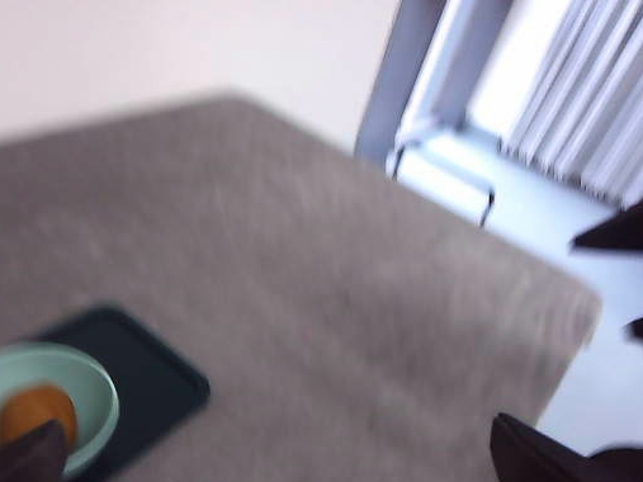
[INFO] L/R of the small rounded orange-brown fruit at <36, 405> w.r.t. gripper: Left
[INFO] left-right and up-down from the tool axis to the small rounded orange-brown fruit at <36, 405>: 7 inches to the left and 6 inches down
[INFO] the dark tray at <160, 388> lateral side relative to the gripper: Left
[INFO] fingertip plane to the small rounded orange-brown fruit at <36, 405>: 11 inches
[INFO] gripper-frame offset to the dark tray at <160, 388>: 5 inches to the left, 8 inches down and 15 inches forward
